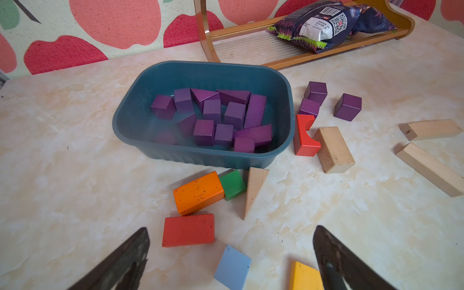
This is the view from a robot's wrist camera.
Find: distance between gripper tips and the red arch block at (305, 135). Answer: Something like 19.5 centimetres.
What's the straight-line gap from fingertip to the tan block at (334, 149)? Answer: I estimate 20.1 centimetres.
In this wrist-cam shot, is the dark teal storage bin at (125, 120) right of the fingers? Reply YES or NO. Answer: NO
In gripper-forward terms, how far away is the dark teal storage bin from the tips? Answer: I'd say 16.1 centimetres.
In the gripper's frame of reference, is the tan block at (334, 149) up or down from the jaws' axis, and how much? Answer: Shift 2.4 centimetres down.
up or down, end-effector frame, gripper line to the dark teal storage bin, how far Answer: Should be 0.7 centimetres up.
